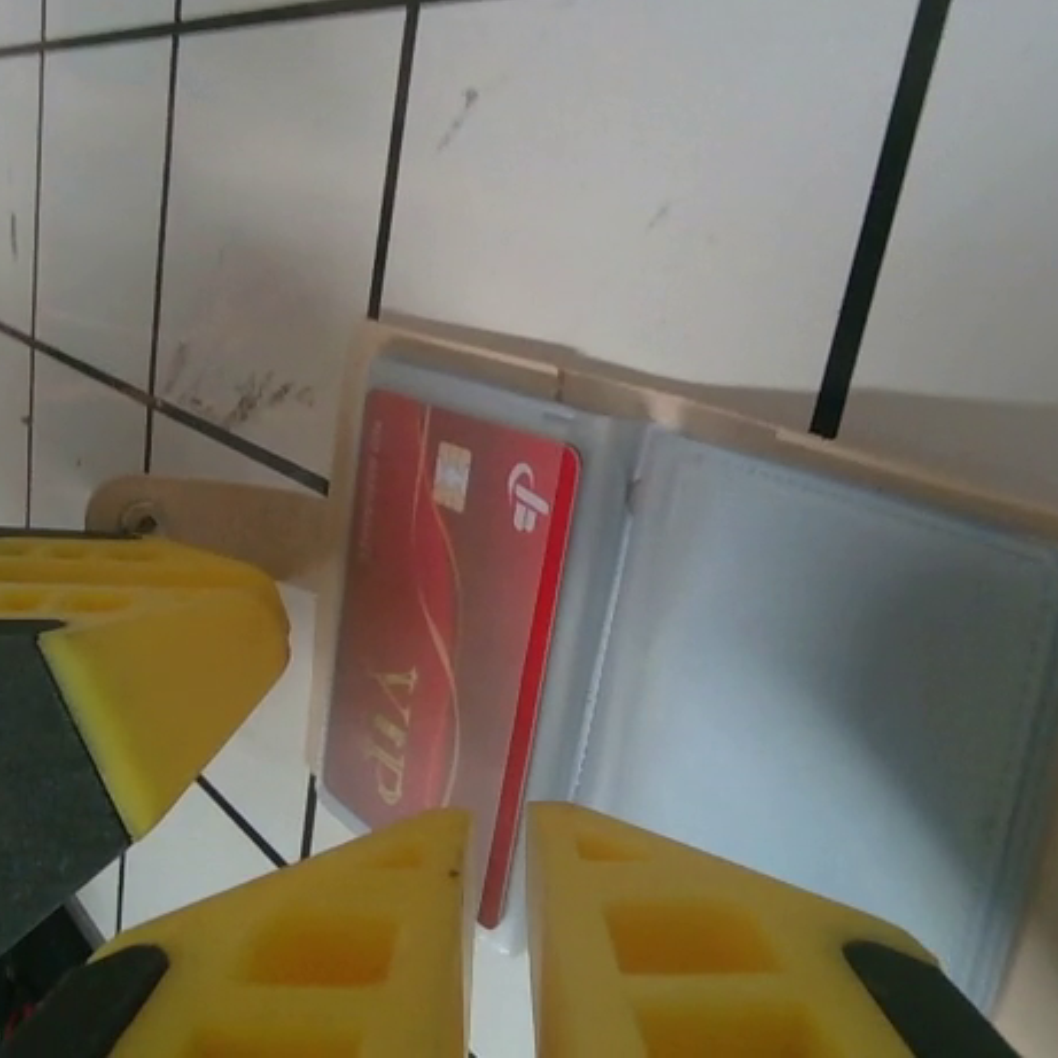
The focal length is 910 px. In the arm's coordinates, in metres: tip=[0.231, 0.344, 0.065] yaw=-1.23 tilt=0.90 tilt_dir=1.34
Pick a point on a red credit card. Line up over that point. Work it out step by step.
Red credit card: pixel (464, 496)
Spot straight below the gripper: (739, 756)
Offset right in the picture ≈ -0.048 m
Offset up in the picture ≈ 0.036 m
Picture right, in the arm's axes = (cos(yaw), sin(yaw)) = (cos(-1.23), sin(-1.23)) = (0.334, -0.942)
Picture up, in the arm's axes = (-sin(yaw), cos(yaw)) = (0.942, 0.334)
Move = offset right * picture right + offset up * picture up = -0.048 * (0.334, -0.942) + 0.036 * (0.942, 0.334) = (0.018, 0.057) m
Goal = tip + move = (0.231, 0.344) + (0.018, 0.057) = (0.249, 0.401) m
Length of the move = sqrt(0.018^2 + 0.057^2) = 0.060 m
Already lined up (within 0.02 m)? 0.060 >= 0.02, so no
